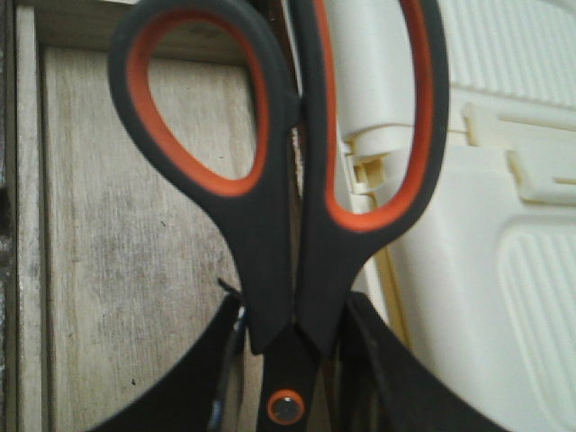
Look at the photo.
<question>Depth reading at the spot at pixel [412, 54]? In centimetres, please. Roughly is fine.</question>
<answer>Estimated at 10 cm.</answer>
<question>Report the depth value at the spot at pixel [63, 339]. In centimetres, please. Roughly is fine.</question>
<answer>Somewhere near 24 cm.</answer>
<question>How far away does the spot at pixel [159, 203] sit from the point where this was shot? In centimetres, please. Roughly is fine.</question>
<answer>It's about 29 cm away.</answer>
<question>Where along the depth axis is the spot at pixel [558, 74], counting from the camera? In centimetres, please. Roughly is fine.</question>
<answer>28 cm, roughly.</answer>
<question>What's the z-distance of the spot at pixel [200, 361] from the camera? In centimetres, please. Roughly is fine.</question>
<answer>Estimated at 9 cm.</answer>
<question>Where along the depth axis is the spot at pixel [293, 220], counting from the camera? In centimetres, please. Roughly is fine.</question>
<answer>It's about 17 cm away.</answer>
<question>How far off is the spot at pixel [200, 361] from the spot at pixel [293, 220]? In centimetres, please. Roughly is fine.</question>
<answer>That's roughly 9 cm.</answer>
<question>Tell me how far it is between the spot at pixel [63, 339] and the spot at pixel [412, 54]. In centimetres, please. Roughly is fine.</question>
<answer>The distance is about 24 cm.</answer>
